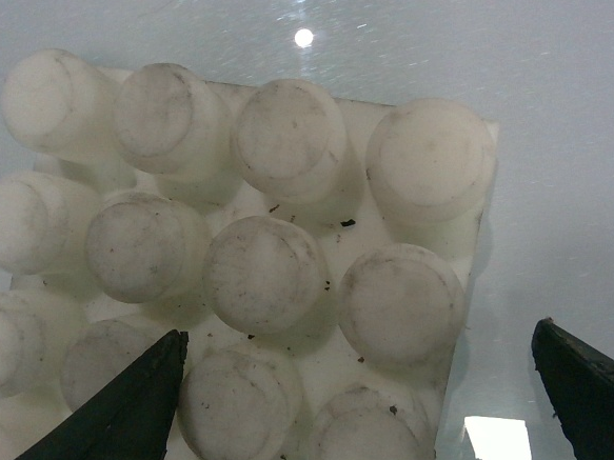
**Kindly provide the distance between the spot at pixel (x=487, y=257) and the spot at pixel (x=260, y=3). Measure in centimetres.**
Approximately 11.0 centimetres.

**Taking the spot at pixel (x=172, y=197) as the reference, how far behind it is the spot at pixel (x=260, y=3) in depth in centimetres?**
Approximately 2.1 centimetres.

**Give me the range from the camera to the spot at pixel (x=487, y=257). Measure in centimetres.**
Approximately 12.0 centimetres.

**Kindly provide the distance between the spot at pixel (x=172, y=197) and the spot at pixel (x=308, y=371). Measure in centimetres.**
Approximately 6.2 centimetres.

